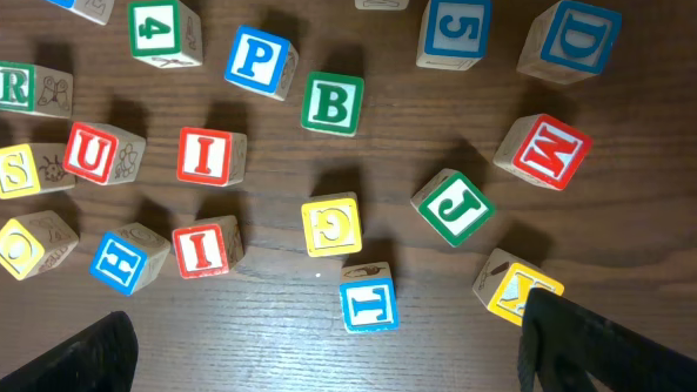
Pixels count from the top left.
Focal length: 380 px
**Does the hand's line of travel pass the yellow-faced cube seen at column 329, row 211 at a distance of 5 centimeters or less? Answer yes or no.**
Yes.

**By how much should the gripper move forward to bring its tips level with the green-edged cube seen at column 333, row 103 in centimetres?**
Around 13 centimeters.

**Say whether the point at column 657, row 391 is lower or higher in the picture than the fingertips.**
Lower.

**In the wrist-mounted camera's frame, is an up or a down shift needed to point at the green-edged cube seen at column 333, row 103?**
Up.

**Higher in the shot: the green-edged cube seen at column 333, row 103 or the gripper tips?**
The green-edged cube seen at column 333, row 103.

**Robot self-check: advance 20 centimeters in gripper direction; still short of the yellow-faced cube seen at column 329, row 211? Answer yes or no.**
No.

